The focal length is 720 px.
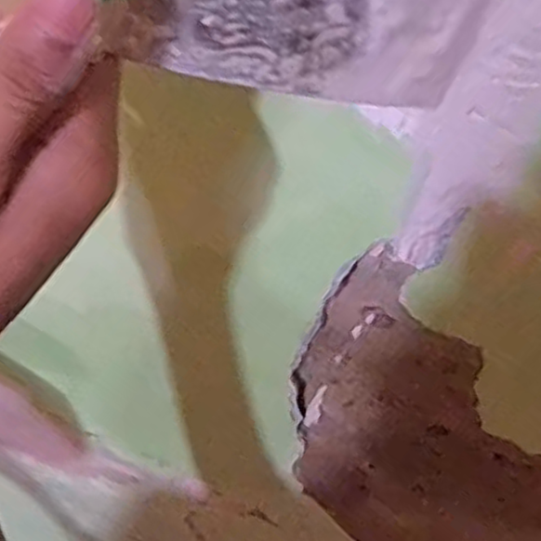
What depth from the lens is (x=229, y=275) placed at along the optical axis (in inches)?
14.52

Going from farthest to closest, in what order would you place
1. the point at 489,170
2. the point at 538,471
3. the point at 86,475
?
the point at 86,475, the point at 538,471, the point at 489,170

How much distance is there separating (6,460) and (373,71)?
1.956ft

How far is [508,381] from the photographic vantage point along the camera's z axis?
1.150 feet

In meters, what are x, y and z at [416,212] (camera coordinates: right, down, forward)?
(0.057, -0.023, 0.290)

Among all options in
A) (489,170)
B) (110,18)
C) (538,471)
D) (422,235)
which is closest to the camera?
(110,18)

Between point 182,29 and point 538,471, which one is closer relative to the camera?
point 182,29

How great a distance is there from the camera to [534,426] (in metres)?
0.369

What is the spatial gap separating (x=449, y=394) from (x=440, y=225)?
119 millimetres

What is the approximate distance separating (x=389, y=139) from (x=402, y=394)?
0.178 meters

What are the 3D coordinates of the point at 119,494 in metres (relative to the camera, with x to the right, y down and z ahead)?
(-0.143, 0.212, 0.655)

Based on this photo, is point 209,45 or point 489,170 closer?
point 209,45

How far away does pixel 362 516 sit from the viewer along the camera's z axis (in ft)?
1.668

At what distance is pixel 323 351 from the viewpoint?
39.3 centimetres

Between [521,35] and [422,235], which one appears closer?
[521,35]

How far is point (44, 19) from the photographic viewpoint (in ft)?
0.533

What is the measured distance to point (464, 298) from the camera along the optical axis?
0.318 meters

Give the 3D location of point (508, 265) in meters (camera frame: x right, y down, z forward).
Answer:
(0.094, -0.002, 0.298)

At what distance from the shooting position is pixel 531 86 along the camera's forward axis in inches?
9.36

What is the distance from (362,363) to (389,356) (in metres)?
0.022

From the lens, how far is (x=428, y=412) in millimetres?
403

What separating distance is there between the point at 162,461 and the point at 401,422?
8.90 inches

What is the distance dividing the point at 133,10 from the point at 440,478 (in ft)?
1.153
